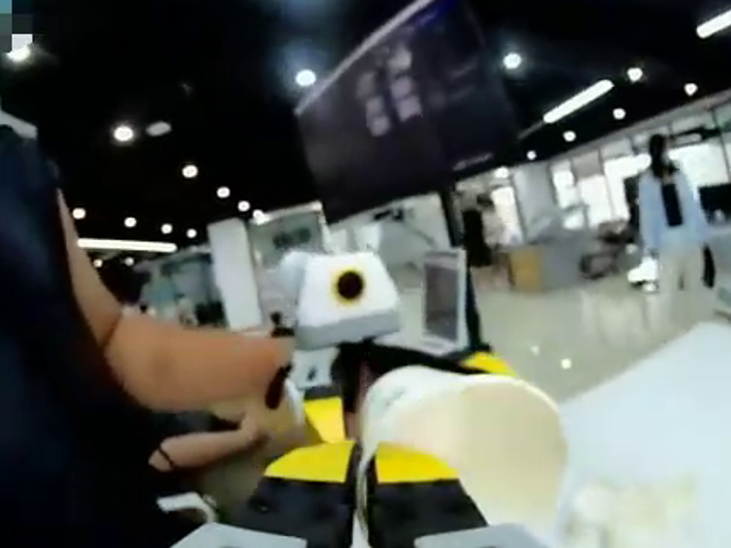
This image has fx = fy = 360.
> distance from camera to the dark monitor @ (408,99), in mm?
617
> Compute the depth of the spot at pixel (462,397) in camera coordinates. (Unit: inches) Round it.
4
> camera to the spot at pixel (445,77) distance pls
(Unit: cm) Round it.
54
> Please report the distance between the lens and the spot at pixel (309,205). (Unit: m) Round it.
5.71
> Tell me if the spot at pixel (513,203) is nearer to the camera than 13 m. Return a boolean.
true
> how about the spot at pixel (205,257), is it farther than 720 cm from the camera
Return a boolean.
false
